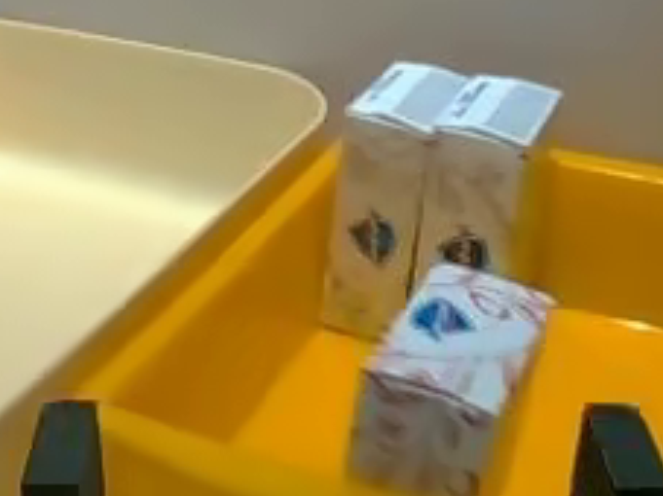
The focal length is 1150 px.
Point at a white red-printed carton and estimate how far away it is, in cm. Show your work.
Location: (445, 374)
Opposite edges: (372, 355), (505, 406)
Size in the image = sqrt((505 - 372)^2 + (406 - 355)^2) = 142 px
Physical size: about 3.4 cm
Distance = focal length * physical size / size in the image = 1150 * 3.4 / 142 = 27.5 cm
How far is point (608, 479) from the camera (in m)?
0.159
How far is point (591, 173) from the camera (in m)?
0.470
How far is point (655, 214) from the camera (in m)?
0.464
